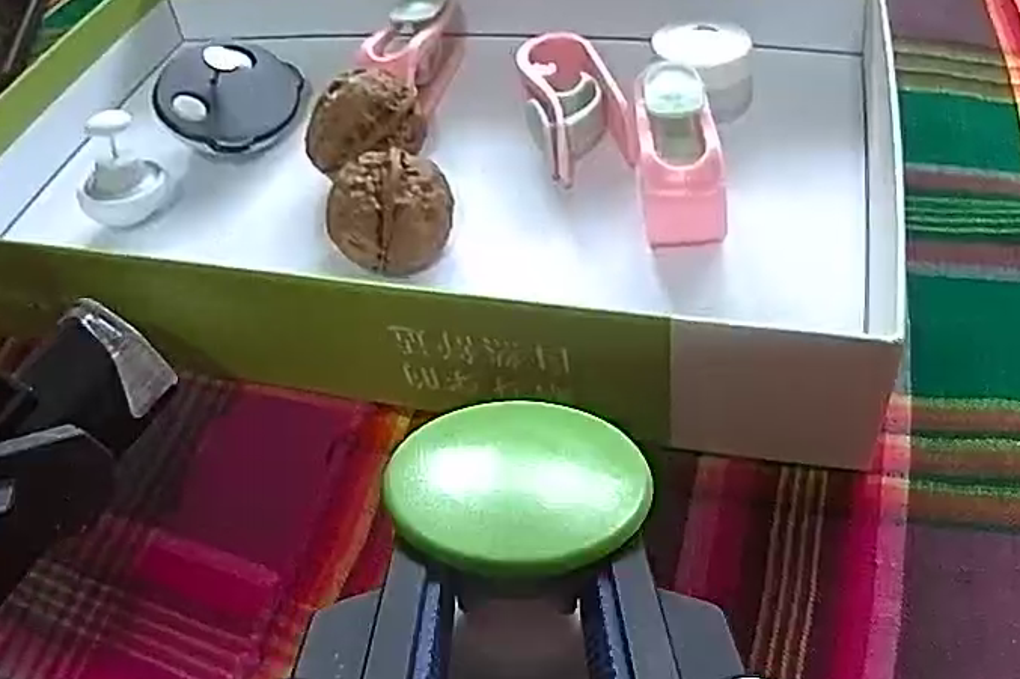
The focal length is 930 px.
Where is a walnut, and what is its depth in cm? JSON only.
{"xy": [390, 204], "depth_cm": 19.8}
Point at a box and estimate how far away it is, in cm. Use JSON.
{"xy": [767, 347], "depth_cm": 14.2}
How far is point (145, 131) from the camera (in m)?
0.28
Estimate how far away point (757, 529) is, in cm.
15.6
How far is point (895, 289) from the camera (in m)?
0.14
